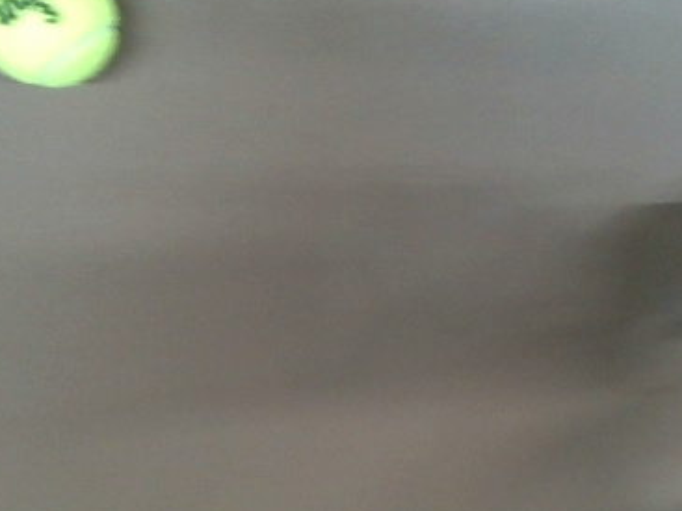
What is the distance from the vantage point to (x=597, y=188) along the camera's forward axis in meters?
0.539

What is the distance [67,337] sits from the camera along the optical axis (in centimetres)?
47.8

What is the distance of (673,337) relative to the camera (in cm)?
61.4

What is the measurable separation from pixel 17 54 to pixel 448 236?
11.63 inches

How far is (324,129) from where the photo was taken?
1.543 feet

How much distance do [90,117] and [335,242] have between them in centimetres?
17.3

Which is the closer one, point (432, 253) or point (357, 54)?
point (357, 54)

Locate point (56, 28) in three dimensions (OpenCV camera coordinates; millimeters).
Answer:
(-135, -107, 357)

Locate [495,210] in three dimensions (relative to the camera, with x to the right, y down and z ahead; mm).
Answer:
(112, -32, 524)

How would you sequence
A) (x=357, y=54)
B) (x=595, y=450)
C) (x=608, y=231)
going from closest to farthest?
1. (x=357, y=54)
2. (x=608, y=231)
3. (x=595, y=450)

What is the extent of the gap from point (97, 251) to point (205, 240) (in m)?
0.067

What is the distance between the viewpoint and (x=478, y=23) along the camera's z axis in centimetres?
47.0

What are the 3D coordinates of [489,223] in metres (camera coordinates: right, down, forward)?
(0.109, -0.023, 0.526)

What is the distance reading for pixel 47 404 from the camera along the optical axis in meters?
0.492

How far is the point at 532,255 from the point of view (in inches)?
21.50

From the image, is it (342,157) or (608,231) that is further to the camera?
(608,231)

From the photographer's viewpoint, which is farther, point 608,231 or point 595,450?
point 595,450

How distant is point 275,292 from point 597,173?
0.834ft

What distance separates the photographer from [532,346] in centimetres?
57.9

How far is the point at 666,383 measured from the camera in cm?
63.4

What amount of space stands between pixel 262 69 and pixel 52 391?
0.837ft

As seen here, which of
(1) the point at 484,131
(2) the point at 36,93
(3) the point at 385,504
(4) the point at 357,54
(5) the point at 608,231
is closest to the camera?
(2) the point at 36,93
